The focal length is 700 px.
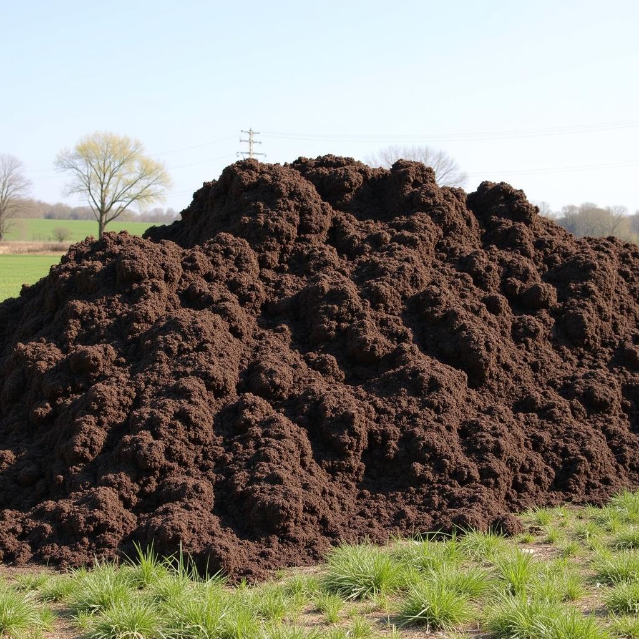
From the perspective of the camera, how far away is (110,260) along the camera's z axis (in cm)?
699

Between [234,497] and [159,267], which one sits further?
[159,267]

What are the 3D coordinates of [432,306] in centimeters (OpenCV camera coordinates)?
(109, -12, 679)

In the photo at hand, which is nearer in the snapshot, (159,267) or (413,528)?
(413,528)

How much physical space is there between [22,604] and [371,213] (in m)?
5.66

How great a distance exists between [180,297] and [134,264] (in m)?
0.53

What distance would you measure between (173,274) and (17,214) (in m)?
76.6

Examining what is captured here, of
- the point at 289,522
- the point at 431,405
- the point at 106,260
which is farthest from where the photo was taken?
the point at 106,260

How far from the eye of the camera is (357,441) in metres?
5.53

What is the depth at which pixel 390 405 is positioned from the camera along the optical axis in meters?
5.84

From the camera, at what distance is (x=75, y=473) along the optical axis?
5156 millimetres

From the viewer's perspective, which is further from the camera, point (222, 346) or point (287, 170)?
point (287, 170)

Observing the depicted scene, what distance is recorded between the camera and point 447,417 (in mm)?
5828

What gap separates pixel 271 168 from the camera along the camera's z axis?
8.11 m

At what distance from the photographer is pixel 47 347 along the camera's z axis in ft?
20.6

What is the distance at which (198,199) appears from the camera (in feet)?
28.0

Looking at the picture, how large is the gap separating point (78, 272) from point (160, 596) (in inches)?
154

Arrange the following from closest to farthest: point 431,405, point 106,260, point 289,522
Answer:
1. point 289,522
2. point 431,405
3. point 106,260

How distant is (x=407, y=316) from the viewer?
6.79 metres

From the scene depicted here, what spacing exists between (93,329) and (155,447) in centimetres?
171

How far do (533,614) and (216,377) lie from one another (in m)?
3.13

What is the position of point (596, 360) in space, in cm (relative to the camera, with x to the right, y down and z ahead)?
(283, 42, 713)

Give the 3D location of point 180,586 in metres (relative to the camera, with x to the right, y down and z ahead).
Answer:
(-0.77, 1.48, 3.87)
